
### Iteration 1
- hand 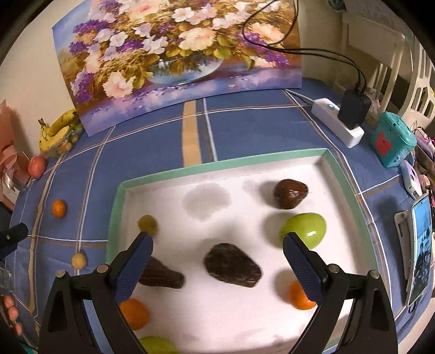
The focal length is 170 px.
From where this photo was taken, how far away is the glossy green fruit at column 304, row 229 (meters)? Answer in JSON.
{"result_m": 0.133}
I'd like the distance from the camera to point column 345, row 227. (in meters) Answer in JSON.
{"result_m": 0.156}
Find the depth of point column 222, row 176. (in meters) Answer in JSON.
{"result_m": 0.213}

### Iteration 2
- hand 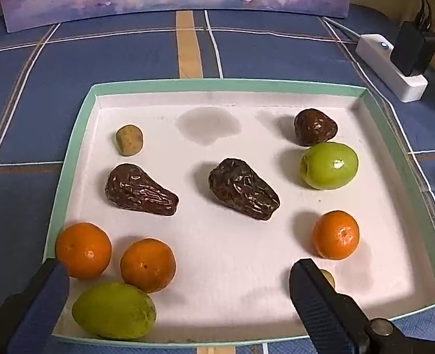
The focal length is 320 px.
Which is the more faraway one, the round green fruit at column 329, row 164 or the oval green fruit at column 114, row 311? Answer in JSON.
{"result": "round green fruit"}

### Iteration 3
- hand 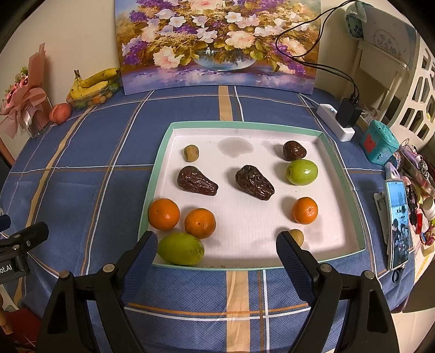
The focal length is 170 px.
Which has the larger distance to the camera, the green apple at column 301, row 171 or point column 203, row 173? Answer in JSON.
{"result": "point column 203, row 173"}
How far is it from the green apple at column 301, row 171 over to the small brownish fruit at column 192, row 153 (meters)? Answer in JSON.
{"result_m": 0.161}
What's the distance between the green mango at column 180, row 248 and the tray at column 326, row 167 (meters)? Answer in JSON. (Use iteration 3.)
{"result_m": 0.274}
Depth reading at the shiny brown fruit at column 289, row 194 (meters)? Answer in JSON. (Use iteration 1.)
{"result_m": 0.164}
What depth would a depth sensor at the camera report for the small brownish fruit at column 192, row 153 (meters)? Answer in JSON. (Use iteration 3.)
{"result_m": 0.251}
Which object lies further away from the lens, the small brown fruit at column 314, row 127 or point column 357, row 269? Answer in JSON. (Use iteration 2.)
{"result": "small brown fruit at column 314, row 127"}
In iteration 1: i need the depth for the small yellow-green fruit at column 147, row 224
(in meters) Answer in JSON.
{"result_m": 0.174}
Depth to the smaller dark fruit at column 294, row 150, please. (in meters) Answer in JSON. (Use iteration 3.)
{"result_m": 0.251}
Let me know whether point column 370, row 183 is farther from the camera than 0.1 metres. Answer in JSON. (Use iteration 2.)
{"result": true}
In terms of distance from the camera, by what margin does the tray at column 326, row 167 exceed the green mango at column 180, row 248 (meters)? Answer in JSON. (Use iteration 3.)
{"result_m": 0.108}
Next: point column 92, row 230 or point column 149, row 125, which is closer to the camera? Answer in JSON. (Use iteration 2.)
{"result": "point column 92, row 230"}
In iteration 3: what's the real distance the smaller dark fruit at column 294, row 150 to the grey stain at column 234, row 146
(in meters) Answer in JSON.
{"result_m": 0.100}
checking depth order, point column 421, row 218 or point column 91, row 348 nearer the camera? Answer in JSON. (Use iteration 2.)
{"result": "point column 91, row 348"}
